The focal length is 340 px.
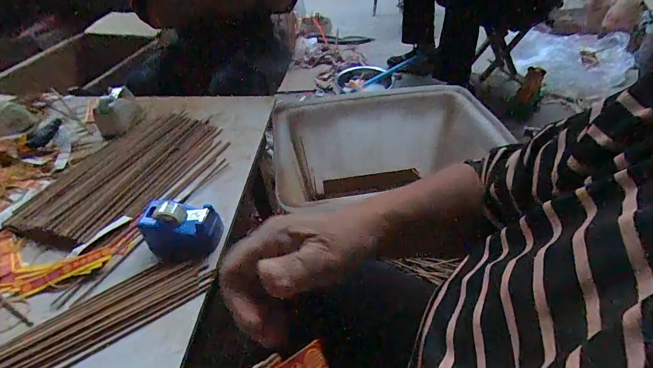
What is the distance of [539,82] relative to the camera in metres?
1.362

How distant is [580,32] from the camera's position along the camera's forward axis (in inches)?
69.39

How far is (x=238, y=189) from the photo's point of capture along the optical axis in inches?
23.95

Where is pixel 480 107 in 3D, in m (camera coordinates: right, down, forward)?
(0.478, -0.237, 1.058)

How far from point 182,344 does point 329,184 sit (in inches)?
28.87

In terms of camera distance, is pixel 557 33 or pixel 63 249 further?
pixel 557 33

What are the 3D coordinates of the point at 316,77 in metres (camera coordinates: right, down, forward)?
(-0.050, -0.532, 1.705)

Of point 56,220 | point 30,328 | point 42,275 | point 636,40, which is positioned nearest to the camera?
point 30,328

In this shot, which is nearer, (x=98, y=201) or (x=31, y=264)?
(x=31, y=264)

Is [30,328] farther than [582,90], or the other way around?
[582,90]

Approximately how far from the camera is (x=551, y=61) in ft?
5.188

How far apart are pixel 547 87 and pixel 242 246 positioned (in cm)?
163.0

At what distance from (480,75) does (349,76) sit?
58.5 cm

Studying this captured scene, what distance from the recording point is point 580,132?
0.227 m

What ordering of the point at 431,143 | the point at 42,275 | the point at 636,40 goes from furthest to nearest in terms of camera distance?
the point at 636,40 > the point at 431,143 > the point at 42,275

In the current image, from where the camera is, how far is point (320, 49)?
1.859m

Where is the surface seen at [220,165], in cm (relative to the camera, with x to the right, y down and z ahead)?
(-18.8, -3.3, 60.4)

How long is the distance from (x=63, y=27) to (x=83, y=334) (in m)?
1.411

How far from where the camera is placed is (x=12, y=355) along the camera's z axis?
0.383 meters

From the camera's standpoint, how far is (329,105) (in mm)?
962

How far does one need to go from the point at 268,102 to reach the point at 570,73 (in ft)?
4.779

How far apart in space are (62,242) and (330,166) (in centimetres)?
70.1

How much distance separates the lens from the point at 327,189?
42.72 inches
